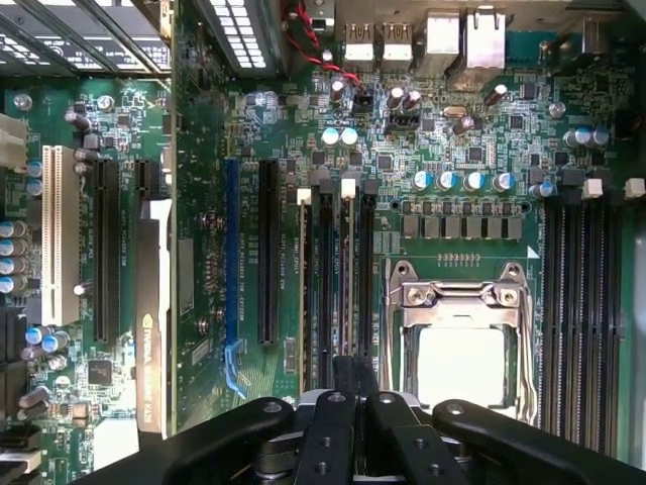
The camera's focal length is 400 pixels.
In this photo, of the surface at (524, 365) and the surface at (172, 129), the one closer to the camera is the surface at (172, 129).
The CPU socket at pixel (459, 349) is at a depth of 19.4 cm.
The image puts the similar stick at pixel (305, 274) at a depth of 19.0 cm.
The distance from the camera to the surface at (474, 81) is 18.7 cm.
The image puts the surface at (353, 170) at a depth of 20.0 cm.
